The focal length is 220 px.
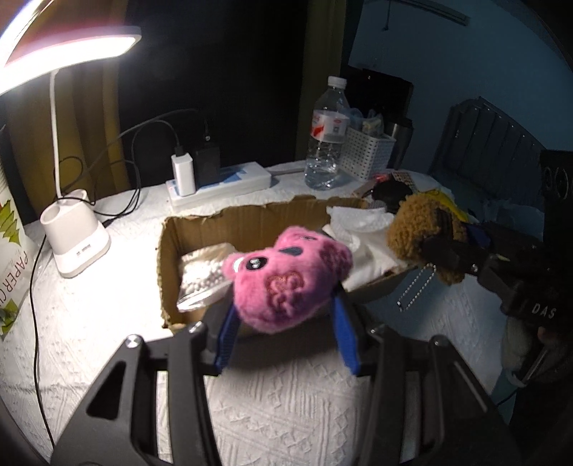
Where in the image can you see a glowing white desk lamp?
(73, 240)

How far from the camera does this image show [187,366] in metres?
0.055

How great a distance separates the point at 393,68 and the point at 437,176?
1.069m

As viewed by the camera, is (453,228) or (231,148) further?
(231,148)

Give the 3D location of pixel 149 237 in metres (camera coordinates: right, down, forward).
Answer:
(-0.194, 0.008, 0.274)

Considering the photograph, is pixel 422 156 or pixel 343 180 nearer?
pixel 343 180

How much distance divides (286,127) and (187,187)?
2.440ft

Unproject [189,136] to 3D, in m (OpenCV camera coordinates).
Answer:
(-0.327, -0.327, 0.657)

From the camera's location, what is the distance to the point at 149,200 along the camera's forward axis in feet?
1.111

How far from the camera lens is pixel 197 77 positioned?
54.3 centimetres

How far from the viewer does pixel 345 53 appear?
1.144 m

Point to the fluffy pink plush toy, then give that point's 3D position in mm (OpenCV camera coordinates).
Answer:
(286, 281), at (1, 22, 97)

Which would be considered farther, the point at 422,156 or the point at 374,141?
the point at 422,156

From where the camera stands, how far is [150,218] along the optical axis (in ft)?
0.999

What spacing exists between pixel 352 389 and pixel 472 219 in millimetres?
526

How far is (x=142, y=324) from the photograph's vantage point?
18.0cm

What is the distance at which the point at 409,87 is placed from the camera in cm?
124.6

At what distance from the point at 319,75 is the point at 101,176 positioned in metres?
0.911

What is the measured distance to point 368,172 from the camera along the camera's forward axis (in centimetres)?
47.2
